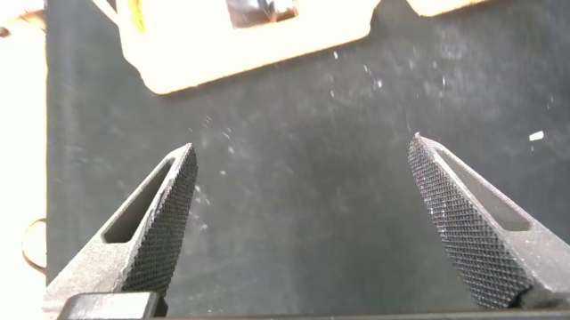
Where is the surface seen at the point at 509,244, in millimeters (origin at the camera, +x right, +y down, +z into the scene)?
(58, 22, 72)

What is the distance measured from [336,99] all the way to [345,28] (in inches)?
4.85

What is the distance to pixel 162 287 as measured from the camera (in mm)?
88

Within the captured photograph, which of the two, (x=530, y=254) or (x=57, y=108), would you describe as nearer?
(x=530, y=254)

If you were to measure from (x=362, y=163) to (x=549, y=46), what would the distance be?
1.282 ft

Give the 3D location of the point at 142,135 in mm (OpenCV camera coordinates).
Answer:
(-212, -36, 445)

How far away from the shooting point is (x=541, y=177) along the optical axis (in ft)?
1.277

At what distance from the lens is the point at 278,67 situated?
1.594 ft

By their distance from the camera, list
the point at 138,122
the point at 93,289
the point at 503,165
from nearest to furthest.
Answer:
the point at 93,289
the point at 503,165
the point at 138,122

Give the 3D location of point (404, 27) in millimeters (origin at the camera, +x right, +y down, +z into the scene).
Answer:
(223, -235, 508)

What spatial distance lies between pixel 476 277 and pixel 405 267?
0.988 ft

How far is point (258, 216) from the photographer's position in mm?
384

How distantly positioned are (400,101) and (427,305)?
28.4 centimetres

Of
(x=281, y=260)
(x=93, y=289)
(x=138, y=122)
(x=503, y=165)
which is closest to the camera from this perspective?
(x=93, y=289)

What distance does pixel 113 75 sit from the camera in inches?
19.63

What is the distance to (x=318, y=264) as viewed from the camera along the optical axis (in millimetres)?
356

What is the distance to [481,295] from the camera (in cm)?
8.2

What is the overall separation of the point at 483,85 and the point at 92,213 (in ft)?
2.020

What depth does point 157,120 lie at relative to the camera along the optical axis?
1.491ft

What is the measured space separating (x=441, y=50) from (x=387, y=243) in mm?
344

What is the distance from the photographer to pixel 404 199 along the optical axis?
1.261 feet

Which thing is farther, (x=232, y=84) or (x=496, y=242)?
(x=232, y=84)

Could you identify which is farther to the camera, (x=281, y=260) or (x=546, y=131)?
(x=546, y=131)
